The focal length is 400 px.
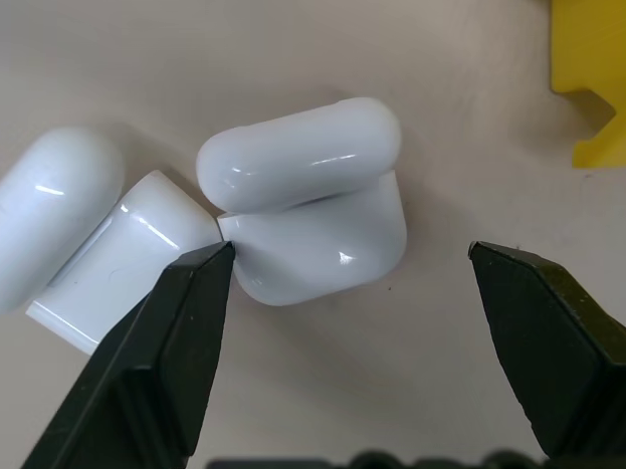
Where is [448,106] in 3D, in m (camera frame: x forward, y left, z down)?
(0.114, -0.039, -0.037)

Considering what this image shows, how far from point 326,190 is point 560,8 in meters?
0.09

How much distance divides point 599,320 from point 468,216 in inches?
2.24

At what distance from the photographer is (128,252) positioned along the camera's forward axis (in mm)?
95

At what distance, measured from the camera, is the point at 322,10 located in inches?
4.14

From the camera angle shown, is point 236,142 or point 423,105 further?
point 423,105

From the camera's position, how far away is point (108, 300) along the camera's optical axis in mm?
95

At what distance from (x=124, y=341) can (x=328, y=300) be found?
6.2cm

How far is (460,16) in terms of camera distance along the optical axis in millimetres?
110

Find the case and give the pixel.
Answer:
(314,219)

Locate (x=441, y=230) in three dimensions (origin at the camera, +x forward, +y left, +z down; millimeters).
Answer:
(117, -38, -1)

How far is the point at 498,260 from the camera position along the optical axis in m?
0.09

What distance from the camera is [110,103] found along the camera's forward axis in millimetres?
104

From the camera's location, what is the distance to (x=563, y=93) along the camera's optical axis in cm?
11.7

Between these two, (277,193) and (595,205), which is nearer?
(277,193)

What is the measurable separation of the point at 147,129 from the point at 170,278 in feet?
0.17

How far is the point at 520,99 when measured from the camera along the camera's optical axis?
0.12 meters
